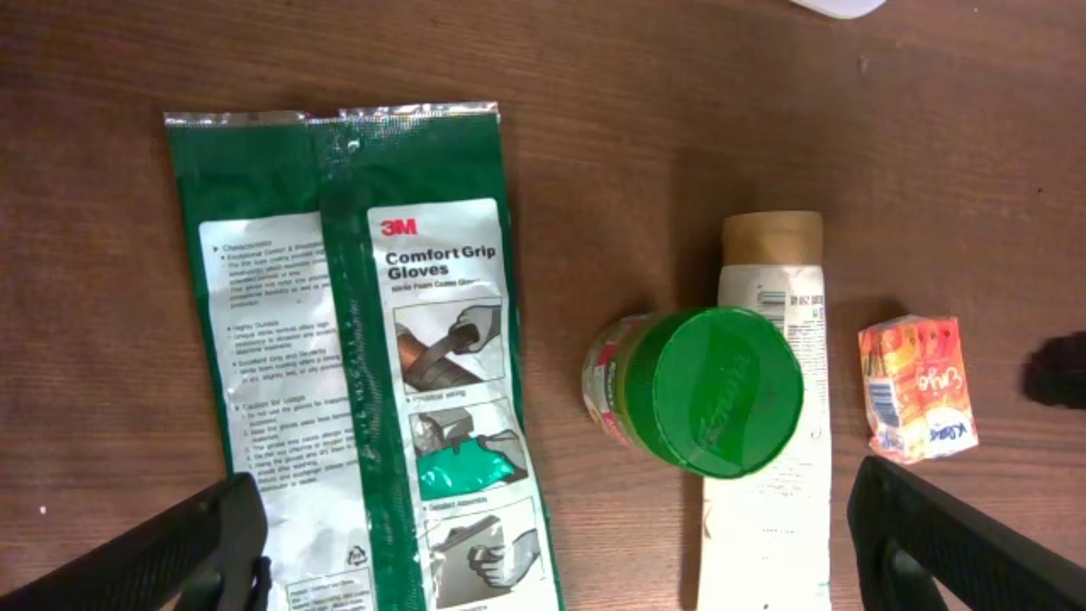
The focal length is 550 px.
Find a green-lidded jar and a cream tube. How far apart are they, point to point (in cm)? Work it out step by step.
Green-lidded jar: pixel (691, 381), depth ≈ 20.5 cm
Cream tube: pixel (767, 508), depth ≈ 27.4 cm
Gap in the image plane ≈ 9.3 cm
Depth gap = 27.4 - 20.5 = 6.9 cm
Total distance = √(gap in the image plane² + depth gap²) = √(9.3² + 6.9²) = 11.6 cm
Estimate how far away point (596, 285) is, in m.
0.288
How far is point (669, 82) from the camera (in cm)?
30.8
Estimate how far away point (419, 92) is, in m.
0.273
